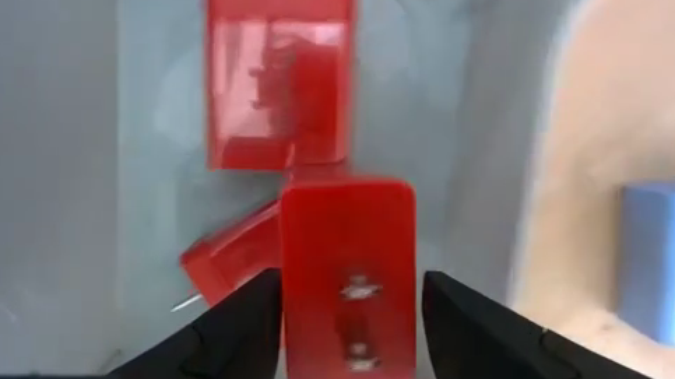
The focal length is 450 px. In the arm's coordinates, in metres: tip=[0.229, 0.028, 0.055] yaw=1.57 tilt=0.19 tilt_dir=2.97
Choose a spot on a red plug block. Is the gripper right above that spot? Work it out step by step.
Red plug block: pixel (278, 25)
Spot straight below the gripper: (350, 289)
Offset right in the image ≈ -0.018 m
Offset up in the image ≈ 0.068 m
Image right, in the arm's axes = (cos(yaw), sin(yaw)) = (cos(1.57), sin(1.57)) = (0.001, 1.000)
Image up, in the arm's axes = (-sin(yaw), cos(yaw)) = (-1.000, 0.001)
Move = offset right × image right + offset up × image up = -0.018 × (0.001, 1.000) + 0.068 × (-1.000, 0.001) = (-0.068, -0.018) m
New position = tip + move = (0.229, 0.028) + (-0.068, -0.018) = (0.161, 0.010) m
Length of the move = √((-0.068)² + (-0.018)²) = 0.070 m
Lined up (within 0.02 m)? 0.070 ≥ 0.02, so no
